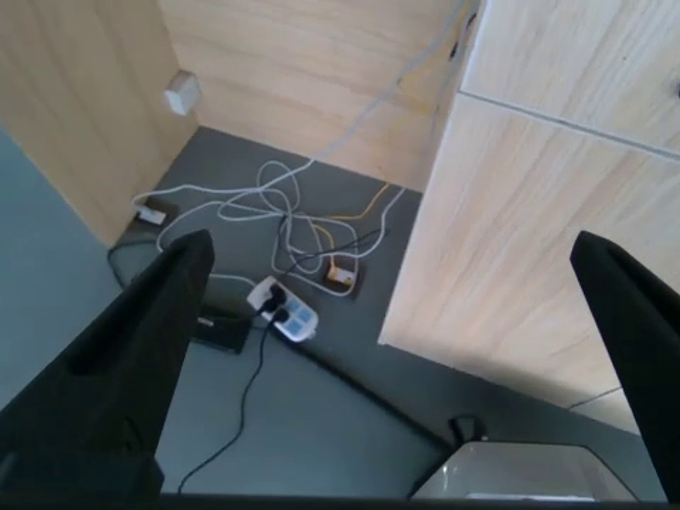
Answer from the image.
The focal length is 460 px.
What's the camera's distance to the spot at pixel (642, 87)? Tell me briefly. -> The camera is 33.4 centimetres from the spot at pixel (642, 87).
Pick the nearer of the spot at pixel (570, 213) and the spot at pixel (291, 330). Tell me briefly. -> That would be the spot at pixel (570, 213).
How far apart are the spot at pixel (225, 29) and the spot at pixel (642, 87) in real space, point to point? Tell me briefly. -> Around 81.5 centimetres.
